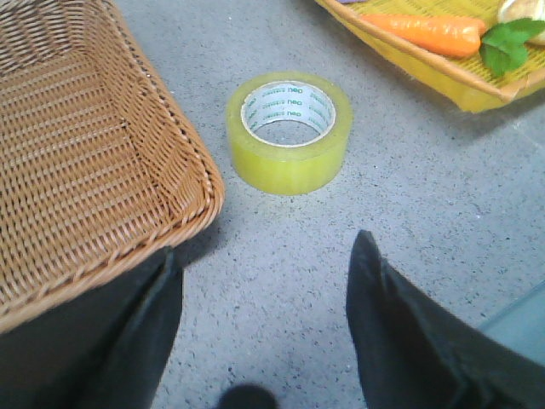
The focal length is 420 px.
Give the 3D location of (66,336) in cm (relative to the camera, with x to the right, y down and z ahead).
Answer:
(-3.4, 2.5, 7.0)

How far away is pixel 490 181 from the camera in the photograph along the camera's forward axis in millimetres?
370

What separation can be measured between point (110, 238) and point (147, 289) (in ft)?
0.84

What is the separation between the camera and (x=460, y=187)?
36.7 centimetres

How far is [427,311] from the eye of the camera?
0.08 m

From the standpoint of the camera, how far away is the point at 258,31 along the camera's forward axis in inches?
20.02

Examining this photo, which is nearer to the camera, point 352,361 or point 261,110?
point 352,361

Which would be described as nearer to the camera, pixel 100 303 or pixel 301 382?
pixel 100 303

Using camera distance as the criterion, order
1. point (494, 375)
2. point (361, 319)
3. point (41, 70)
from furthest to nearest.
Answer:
point (41, 70) > point (361, 319) > point (494, 375)

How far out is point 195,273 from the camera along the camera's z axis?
1.057 ft

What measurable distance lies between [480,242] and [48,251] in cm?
33.7

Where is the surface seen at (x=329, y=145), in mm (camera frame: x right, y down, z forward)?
(45, -32, 336)

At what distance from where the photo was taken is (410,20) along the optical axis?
0.45 m

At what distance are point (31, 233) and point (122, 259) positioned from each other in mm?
120

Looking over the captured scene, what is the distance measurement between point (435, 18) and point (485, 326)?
0.31 m

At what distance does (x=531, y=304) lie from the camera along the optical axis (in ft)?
1.00

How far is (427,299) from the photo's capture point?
0.09 metres

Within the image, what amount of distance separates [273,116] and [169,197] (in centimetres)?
13.6

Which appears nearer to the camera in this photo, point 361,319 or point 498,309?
point 361,319

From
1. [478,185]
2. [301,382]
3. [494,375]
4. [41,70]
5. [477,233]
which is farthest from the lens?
[41,70]

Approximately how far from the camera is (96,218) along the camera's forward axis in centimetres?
33.9

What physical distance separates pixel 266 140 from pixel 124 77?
0.469 feet

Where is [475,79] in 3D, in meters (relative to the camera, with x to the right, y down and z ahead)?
(0.159, -0.083, 0.330)
